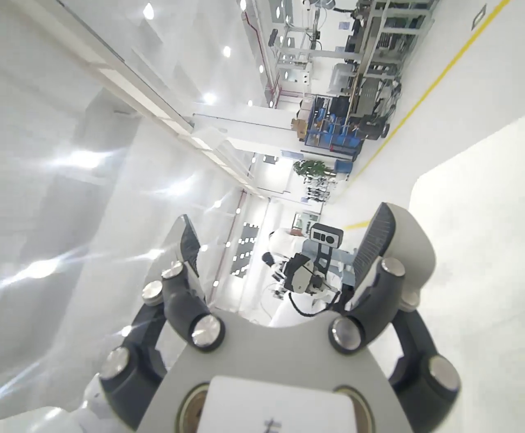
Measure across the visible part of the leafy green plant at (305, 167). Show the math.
Actual span: about 114.2 cm
Endpoints: (293, 167), (327, 168)
Span in the image = sqrt((327 - 293)^2 + (168 - 167)^2) = 34 px
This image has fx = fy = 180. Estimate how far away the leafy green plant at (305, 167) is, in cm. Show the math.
Distance = focal length * actual span / span in the image = 180 * 114.2 / 34 = 604.6 cm
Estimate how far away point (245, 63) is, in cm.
602.7
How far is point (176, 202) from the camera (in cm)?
531.7
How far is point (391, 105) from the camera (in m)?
3.309
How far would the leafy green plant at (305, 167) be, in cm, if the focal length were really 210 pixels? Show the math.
Distance = focal length * actual span / span in the image = 210 * 114.2 / 34 = 705.4 cm
